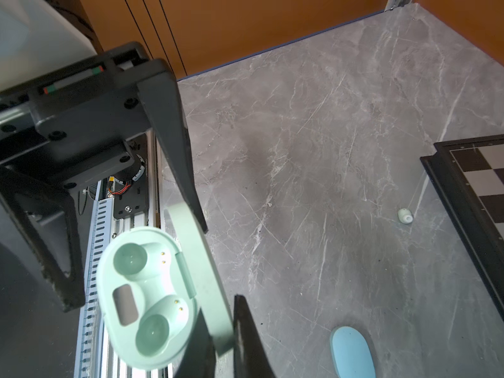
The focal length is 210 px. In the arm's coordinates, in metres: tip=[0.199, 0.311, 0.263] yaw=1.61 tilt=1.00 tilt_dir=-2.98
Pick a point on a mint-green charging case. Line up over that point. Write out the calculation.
Mint-green charging case: pixel (158, 279)
Where the gripper would land: (254, 312)
Error right in the image ≈ -0.033 m
Error up in the image ≈ 0.011 m
Image right, in the arm's axes = (cos(yaw), sin(yaw)) = (cos(1.61), sin(1.61)) = (-0.039, 0.999)
Image up, in the arm's axes = (-sin(yaw), cos(yaw)) = (-0.999, -0.039)
Move = error right × image right + error up × image up = -0.033 × (-0.039, 0.999) + 0.011 × (-0.999, -0.039) = (-0.010, -0.033) m
New position = tip + move = (0.199, 0.311) + (-0.010, -0.033) = (0.189, 0.278) m
Length of the move = √((-0.010)² + (-0.033)²) = 0.034 m
Lined up already (within 0.02 m)? 0.034 ≥ 0.02, so no
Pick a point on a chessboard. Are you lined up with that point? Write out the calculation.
Chessboard: pixel (471, 164)
Where the gripper would land: (254, 312)
Error right in the image ≈ 0.326 m
Error up in the image ≈ 0.168 m
Image right, in the arm's axes = (cos(yaw), sin(yaw)) = (cos(1.61), sin(1.61)) = (-0.039, 0.999)
Image up, in the arm's axes = (-sin(yaw), cos(yaw)) = (-0.999, -0.039)
Move = error right × image right + error up × image up = 0.326 × (-0.039, 0.999) + 0.168 × (-0.999, -0.039) = (-0.181, 0.319) m
New position = tip + move = (0.199, 0.311) + (-0.181, 0.319) = (0.018, 0.630) m
Length of the move = √((-0.181)² + 0.319²) = 0.367 m
Lined up (within 0.02 m)? 0.367 ≥ 0.02, so no
